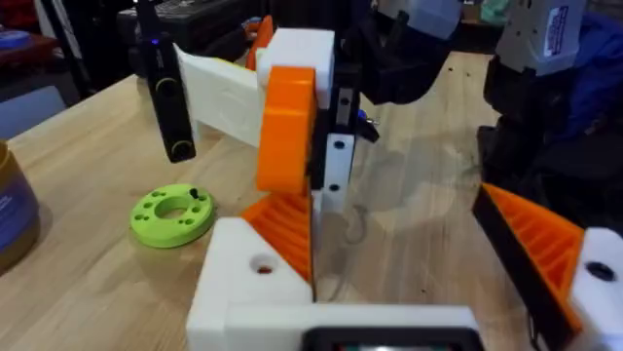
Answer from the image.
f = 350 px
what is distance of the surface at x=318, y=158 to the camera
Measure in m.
Depth: 0.238 m.
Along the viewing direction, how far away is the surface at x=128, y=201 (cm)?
It's roughly 43.7 cm from the lens.
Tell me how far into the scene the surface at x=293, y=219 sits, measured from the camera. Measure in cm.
About 17.3 cm.
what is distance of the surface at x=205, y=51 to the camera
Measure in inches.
Looks like 27.9 in.
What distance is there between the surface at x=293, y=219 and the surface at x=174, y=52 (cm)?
It comes to 19.3 cm.
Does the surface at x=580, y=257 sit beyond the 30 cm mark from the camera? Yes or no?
No
